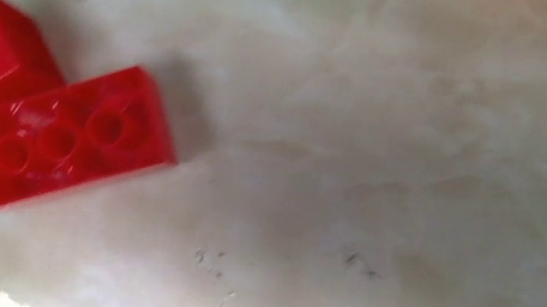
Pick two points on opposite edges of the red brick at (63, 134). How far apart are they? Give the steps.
Actual size: about 3.1 cm
Opposite edges: (52, 90), (76, 185)
Size in pixels = sqrt((76 - 52)^2 + (185 - 90)^2) = 98 px
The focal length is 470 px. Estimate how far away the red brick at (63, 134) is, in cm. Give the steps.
Depth = focal length * actual size / size in pixels = 470 * 3.1 / 98 = 14.9 cm
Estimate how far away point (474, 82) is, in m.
0.160
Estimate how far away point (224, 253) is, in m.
0.164
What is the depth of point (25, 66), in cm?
14.3
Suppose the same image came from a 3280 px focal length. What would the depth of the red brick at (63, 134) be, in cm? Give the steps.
Depth = focal length * actual size / size in pixels = 3280 * 3.1 / 98 = 103.8 cm
